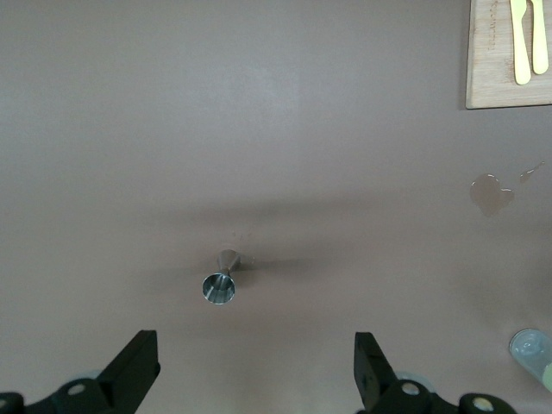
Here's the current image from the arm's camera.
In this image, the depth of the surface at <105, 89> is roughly 516mm.
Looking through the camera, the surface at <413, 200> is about 569mm away.
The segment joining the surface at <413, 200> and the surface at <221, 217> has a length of 329mm.
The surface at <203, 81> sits 518mm from the camera.
